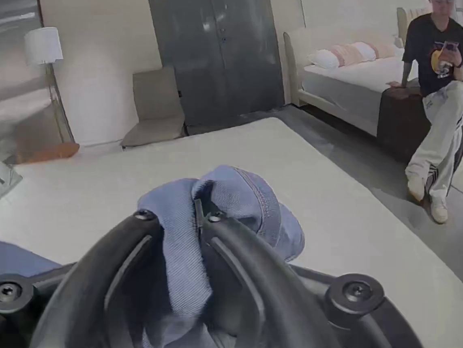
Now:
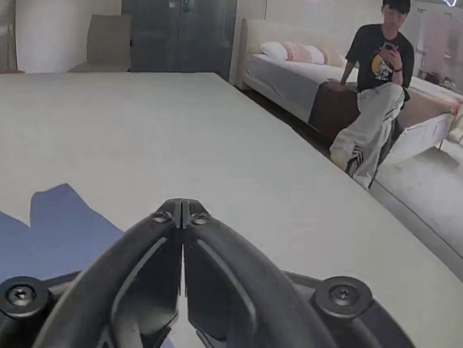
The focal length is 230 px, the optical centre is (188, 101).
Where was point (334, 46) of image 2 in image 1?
[382, 36]
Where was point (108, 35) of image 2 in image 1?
[154, 92]
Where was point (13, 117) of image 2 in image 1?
[83, 235]
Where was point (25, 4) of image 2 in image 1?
[63, 69]
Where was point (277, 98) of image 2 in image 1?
[338, 112]
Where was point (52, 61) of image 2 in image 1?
[104, 120]
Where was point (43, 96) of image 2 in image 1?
[106, 197]
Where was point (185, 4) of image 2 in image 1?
[222, 33]
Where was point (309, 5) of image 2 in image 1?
out of view
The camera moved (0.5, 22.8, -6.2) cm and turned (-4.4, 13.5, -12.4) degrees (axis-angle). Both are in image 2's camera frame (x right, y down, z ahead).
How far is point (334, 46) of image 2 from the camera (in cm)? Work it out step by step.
In image 1: (382, 36)
Lens distortion: too large to triangulate
Depth by eye ≈ 300.6 cm
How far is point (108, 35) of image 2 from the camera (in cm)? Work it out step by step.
In image 1: (154, 92)
Lens distortion: too large to triangulate
Depth by eye ≈ 179.3 cm
